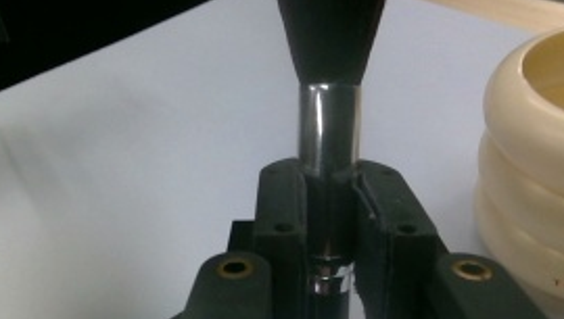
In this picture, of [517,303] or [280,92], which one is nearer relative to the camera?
[517,303]

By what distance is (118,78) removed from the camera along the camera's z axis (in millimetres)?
482

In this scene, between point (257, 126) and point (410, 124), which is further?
point (257, 126)

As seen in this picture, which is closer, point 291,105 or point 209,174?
point 209,174

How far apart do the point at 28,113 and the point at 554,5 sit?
546mm

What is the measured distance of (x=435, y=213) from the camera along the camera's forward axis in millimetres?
267

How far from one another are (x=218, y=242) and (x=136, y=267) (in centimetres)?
5.3

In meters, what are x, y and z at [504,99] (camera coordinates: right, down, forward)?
(0.091, -0.025, 0.186)

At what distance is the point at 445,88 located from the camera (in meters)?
0.357

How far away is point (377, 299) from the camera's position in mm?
77

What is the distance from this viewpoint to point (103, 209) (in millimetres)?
328

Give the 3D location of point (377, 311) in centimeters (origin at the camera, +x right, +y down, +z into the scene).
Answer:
(1.6, 2.6, 7.7)

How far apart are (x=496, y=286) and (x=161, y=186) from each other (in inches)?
11.64

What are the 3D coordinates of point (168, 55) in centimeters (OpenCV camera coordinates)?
(-12.5, -11.5, 50.2)

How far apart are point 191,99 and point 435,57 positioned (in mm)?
221

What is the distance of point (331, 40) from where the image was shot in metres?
0.081

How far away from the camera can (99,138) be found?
0.401 m

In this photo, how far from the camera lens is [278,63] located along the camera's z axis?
1.436 ft

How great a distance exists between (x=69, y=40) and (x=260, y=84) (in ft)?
2.595

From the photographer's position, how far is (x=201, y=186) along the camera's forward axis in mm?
326

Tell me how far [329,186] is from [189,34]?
484 millimetres

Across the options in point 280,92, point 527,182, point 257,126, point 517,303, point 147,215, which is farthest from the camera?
point 280,92

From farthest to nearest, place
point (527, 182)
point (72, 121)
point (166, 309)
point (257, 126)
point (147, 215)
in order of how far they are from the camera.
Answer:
point (72, 121), point (257, 126), point (147, 215), point (166, 309), point (527, 182)
